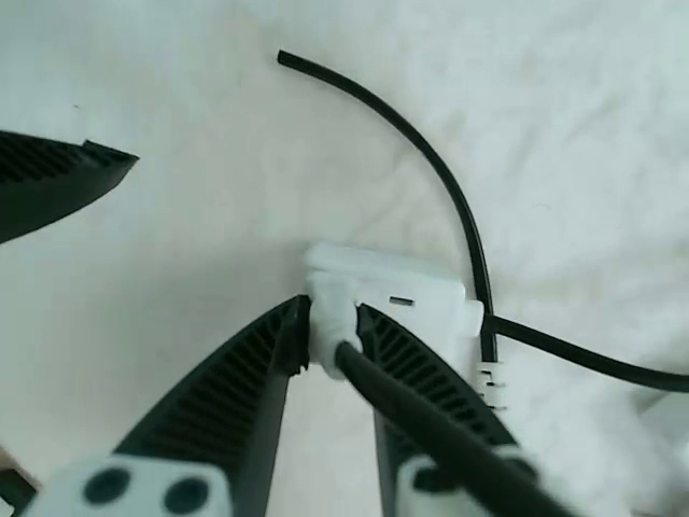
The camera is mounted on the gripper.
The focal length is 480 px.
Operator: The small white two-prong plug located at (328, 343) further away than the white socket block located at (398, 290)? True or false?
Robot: False.
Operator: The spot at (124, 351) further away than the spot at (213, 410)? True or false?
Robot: True.
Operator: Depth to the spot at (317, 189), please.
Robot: 0.148 metres.
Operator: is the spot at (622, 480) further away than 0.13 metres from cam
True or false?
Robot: True.
